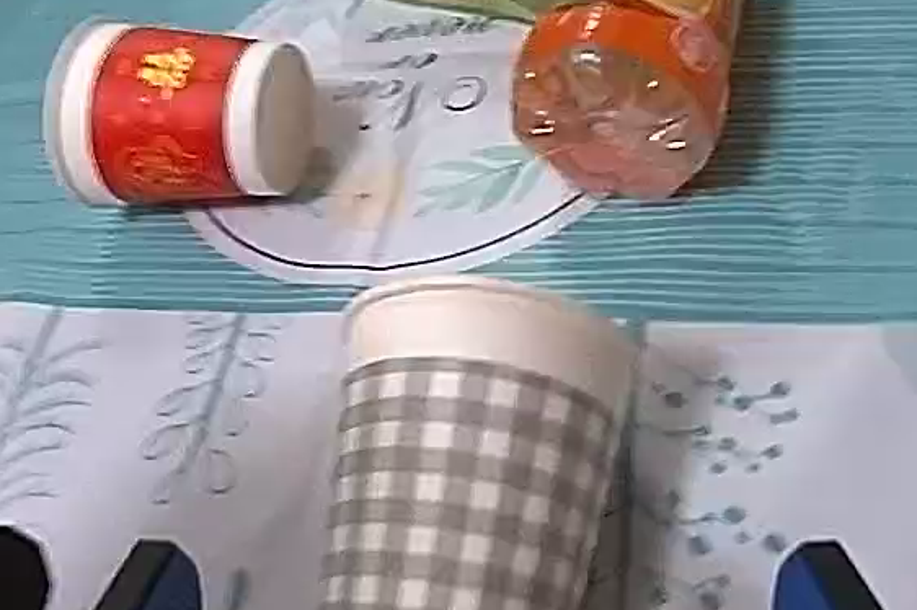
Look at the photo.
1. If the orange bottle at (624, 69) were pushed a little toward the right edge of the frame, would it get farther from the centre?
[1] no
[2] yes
2
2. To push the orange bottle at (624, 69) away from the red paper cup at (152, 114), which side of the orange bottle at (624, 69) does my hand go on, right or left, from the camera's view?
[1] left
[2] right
1
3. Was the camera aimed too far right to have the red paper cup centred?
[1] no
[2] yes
2
